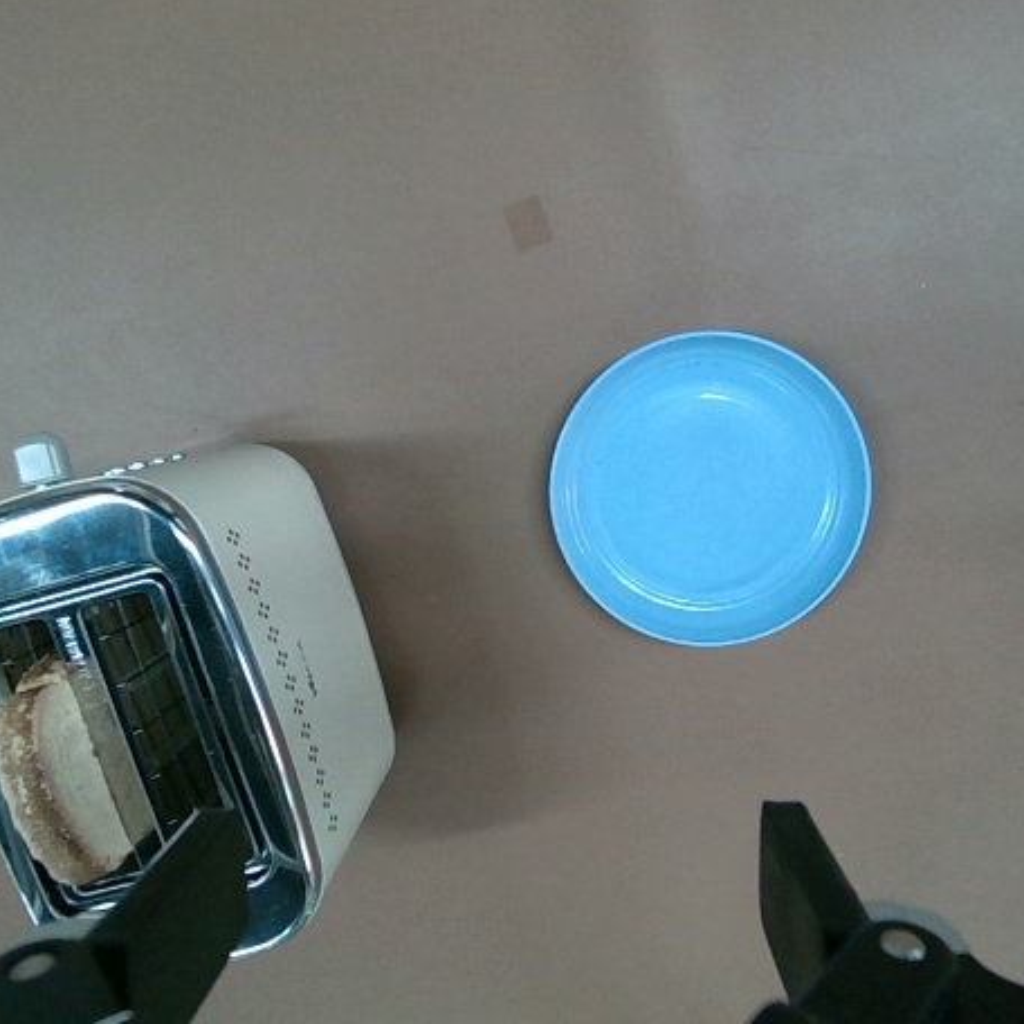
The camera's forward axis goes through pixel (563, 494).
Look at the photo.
Write the position of the toaster relative to the camera as x, y, z, in centimetres, using the axes x forward, y left, z up. -> (39.9, 17.4, -3.7)
